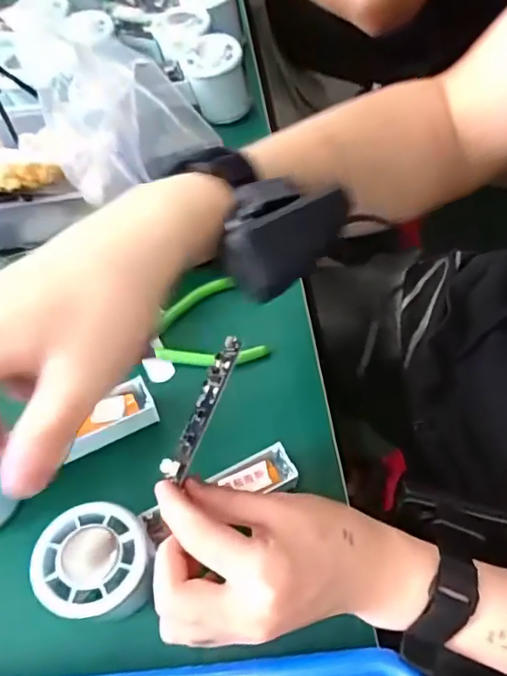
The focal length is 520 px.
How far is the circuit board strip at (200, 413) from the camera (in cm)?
30.1
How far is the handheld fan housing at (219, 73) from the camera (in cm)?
51.0
